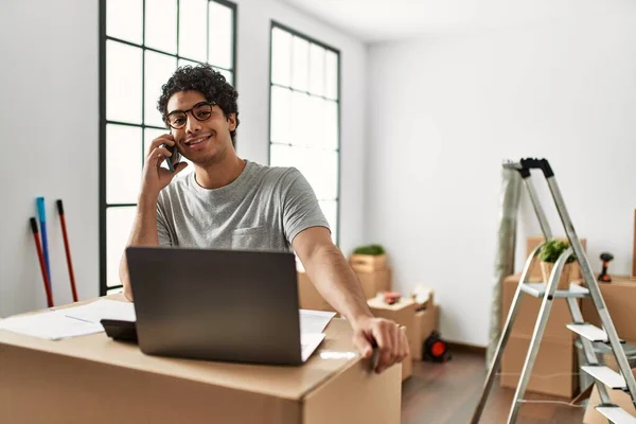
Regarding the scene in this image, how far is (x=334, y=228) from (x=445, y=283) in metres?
1.01

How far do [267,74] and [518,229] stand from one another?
219 cm

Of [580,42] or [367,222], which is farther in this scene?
[367,222]

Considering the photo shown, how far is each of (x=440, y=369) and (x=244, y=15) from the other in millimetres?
2790

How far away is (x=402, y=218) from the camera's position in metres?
5.09

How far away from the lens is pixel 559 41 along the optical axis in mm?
4363

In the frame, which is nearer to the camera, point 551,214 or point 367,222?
point 551,214

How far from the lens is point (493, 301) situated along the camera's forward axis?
4332 mm

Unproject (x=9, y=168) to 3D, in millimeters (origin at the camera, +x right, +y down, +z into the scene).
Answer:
(-1252, -178, 2426)

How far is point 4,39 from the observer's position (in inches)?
93.6

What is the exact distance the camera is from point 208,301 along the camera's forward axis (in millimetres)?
853

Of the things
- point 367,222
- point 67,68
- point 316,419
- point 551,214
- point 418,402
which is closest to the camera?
point 316,419

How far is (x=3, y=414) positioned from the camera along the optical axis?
100 cm

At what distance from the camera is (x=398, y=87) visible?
200 inches

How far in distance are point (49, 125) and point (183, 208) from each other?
120cm

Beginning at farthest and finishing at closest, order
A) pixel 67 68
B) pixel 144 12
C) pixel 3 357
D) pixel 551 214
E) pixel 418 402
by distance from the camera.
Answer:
pixel 551 214
pixel 418 402
pixel 144 12
pixel 67 68
pixel 3 357

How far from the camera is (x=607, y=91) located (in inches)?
166

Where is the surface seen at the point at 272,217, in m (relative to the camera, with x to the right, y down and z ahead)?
(-0.12, 0.02, 1.64)

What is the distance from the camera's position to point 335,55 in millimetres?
4855

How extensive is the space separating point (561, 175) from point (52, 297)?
11.5ft

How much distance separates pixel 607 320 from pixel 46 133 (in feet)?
8.36

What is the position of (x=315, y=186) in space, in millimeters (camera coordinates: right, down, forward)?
(-21, -202, 4648)

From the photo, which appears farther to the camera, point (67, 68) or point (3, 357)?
point (67, 68)
